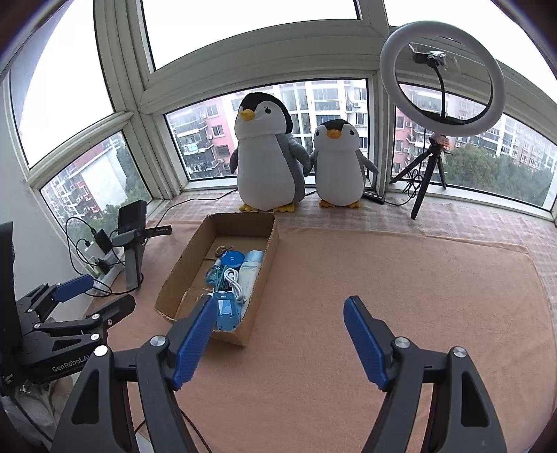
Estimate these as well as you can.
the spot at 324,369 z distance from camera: 26.9 cm.
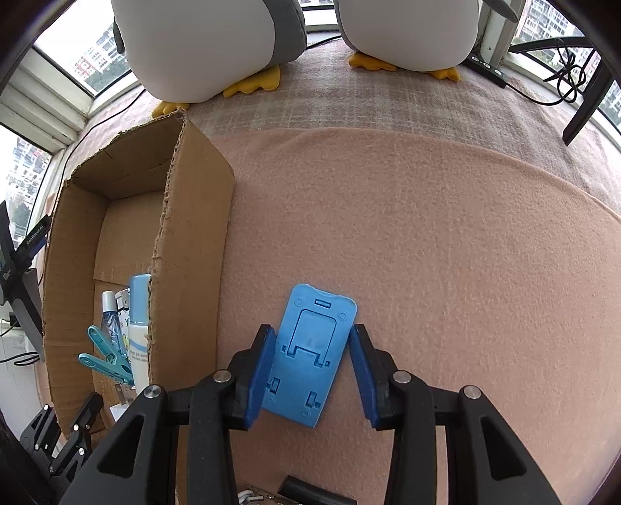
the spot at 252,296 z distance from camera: 13.8 cm.
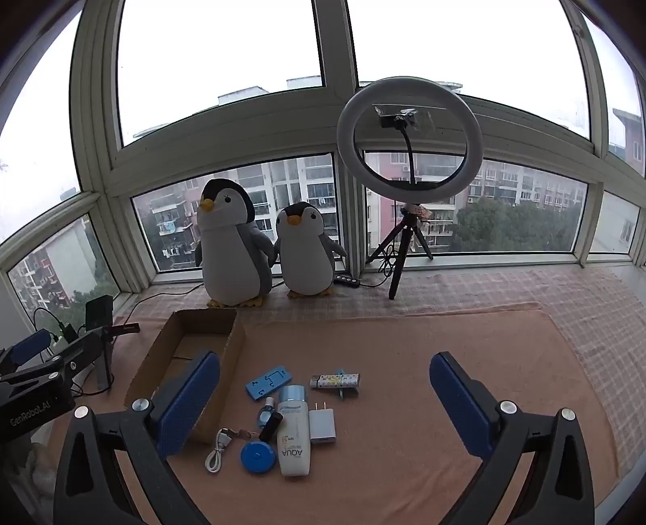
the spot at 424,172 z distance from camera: 54.2 cm.
